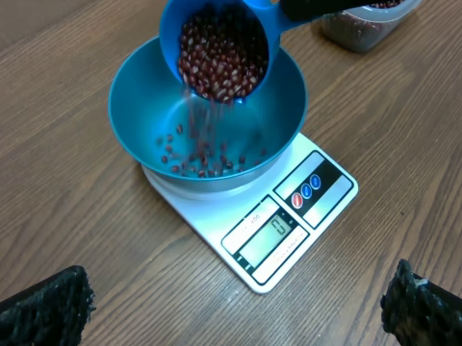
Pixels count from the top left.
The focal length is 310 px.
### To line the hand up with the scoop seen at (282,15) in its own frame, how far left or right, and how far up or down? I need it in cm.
2.4 right; 7.5 up

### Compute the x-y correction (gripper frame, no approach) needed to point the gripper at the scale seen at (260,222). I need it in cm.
1.6 right; 10.0 down

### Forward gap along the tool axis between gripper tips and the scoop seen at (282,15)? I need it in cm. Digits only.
14.0

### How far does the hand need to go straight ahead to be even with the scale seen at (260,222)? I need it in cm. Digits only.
17.5

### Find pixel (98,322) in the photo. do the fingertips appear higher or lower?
higher

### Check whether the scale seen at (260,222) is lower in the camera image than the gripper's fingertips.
no

